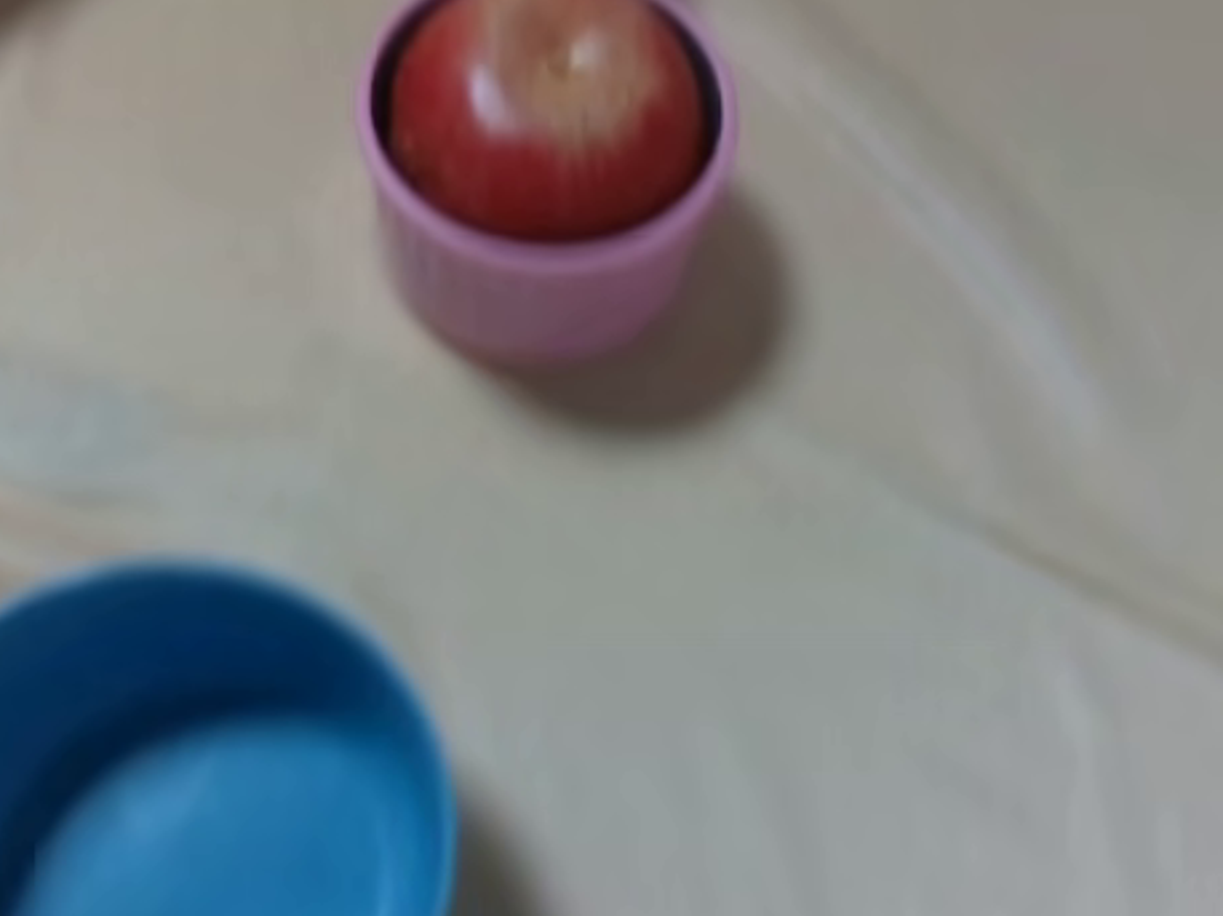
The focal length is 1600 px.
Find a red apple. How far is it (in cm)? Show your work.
Position in the image: (543, 108)
Endpoints: (391, 104), (700, 104)
Apparent size = 700 − 391 = 309 px
Physical size ≈ 7.0 cm
Distance = focal length × physical size ÷ apparent size = 1600 × 7.0 ÷ 309 = 36.2 cm
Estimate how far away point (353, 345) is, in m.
0.396
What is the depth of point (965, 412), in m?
0.397
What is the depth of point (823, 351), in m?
0.402
